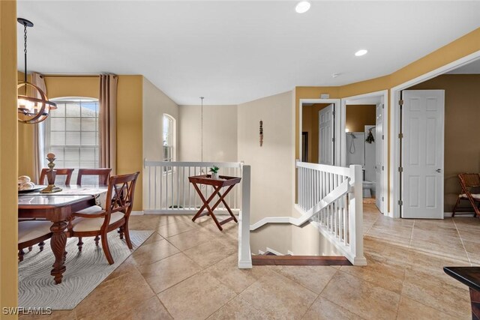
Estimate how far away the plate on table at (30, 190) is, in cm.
225.3
